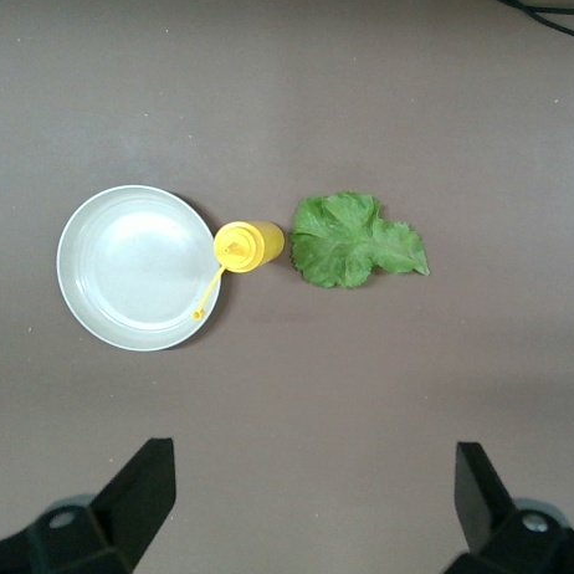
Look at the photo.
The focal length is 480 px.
Listing them right to left as the camera sees them, which should I name first, the green lettuce leaf or the yellow squeeze bottle at (250, 245)?
the green lettuce leaf
If the picture were mirrored vertically, on which side of the yellow squeeze bottle at (250, 245) would the green lettuce leaf show up, left or right?
right
